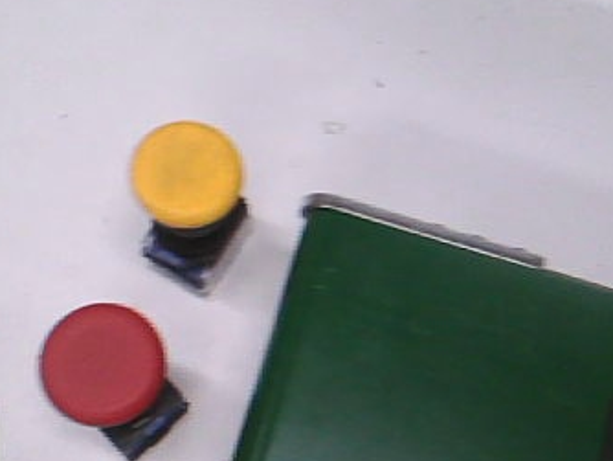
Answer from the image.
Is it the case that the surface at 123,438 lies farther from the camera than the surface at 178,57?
No.
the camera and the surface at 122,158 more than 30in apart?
No.
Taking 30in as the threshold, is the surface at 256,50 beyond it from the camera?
No.
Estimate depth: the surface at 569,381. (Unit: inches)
Around 11.1in.
